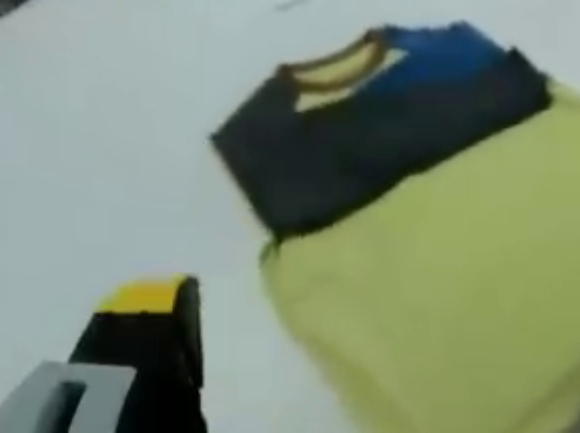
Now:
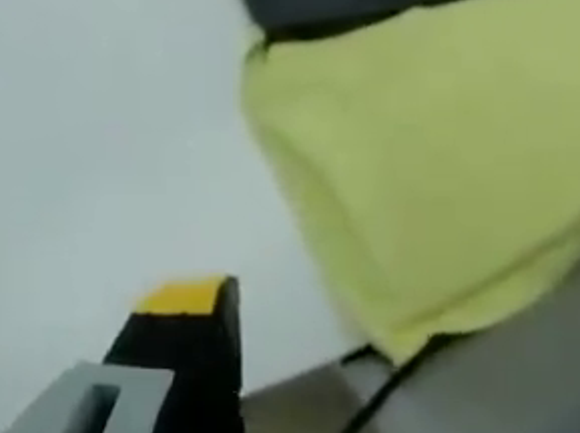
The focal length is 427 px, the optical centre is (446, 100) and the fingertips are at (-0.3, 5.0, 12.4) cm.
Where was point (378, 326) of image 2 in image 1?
out of view
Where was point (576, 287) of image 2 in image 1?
out of view
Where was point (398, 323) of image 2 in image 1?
out of view
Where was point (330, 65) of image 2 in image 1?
[339, 254]
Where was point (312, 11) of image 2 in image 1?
[312, 201]
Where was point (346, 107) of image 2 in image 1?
[363, 295]
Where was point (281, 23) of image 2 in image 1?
[286, 220]
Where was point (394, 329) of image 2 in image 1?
out of view
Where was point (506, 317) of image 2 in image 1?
out of view
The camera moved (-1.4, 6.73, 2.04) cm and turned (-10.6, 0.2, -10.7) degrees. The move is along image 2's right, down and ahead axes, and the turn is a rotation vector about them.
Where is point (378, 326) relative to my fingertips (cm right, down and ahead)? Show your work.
Match in image 1: out of view, so can't triangulate
Depth ~ 19.1 cm
Right of the camera ~ -3.4 cm
Down from the camera ~ 11.4 cm
From the fingertips = (right, down, depth) - fingertips = (-3.4, 11.4, 19.1) - (-0.3, 5.0, 12.4) = (-3.1, 6.4, 6.7) cm
Would closing now pinch that exact spot? no
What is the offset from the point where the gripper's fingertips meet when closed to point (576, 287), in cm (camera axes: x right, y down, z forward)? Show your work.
Match in image 1: out of view, so can't triangulate
Depth ~ 23.0 cm
Right of the camera ~ 7.8 cm
Down from the camera ~ 11.3 cm
From the fingertips = (right, down, depth) - fingertips = (7.8, 11.3, 23.0) - (-0.3, 5.0, 12.4) = (8.1, 6.3, 10.6) cm
Would closing now pinch that exact spot? no
